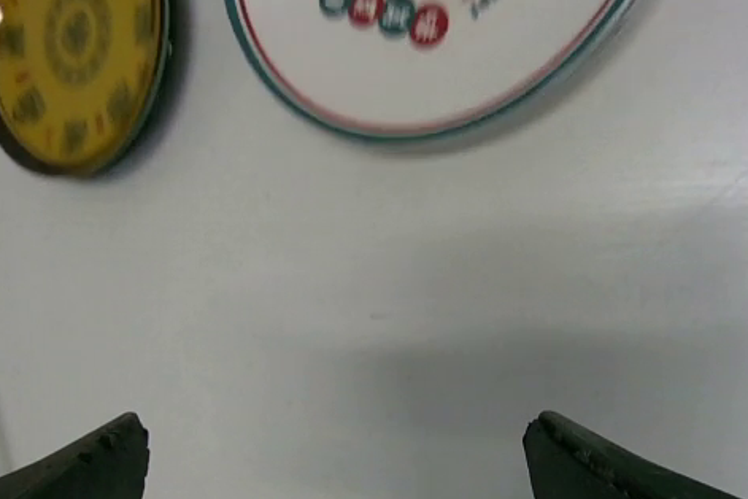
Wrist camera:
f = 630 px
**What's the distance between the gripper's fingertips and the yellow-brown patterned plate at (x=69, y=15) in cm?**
approximately 30 cm

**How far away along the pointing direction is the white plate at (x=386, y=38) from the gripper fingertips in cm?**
approximately 17 cm

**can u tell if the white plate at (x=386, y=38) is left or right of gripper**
right

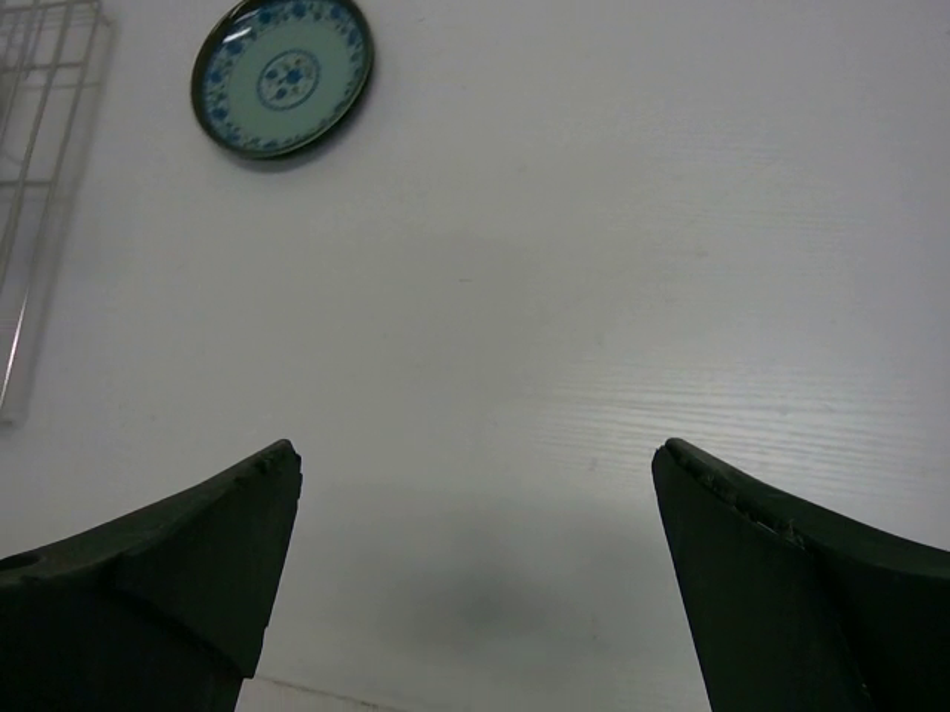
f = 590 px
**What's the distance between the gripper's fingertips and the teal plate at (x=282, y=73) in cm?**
approximately 41 cm

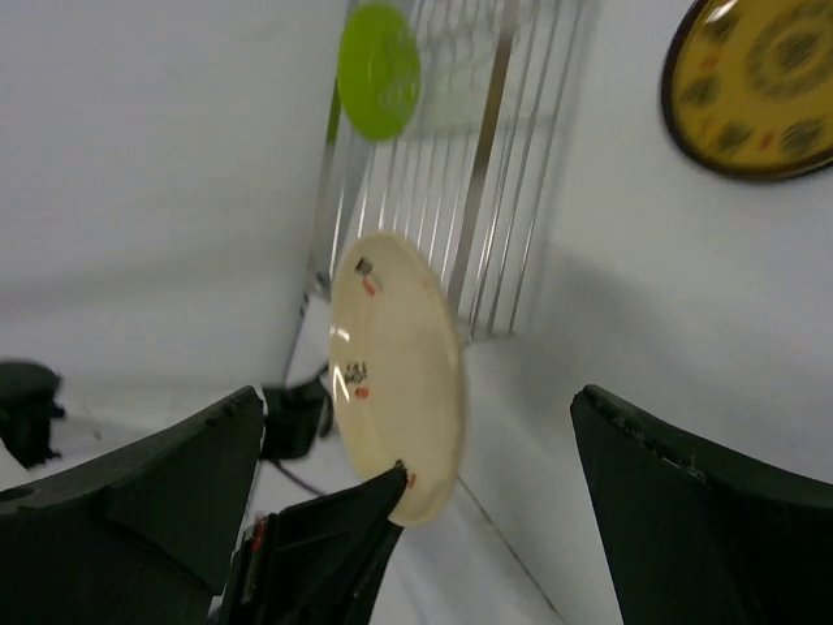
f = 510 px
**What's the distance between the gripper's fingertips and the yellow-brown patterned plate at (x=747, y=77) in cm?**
approximately 31 cm

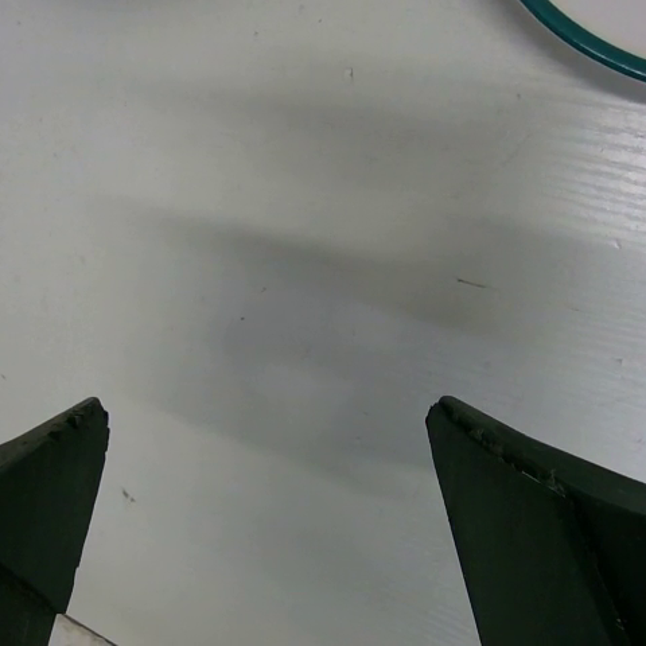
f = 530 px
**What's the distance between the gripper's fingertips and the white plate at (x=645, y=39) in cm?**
approximately 15 cm

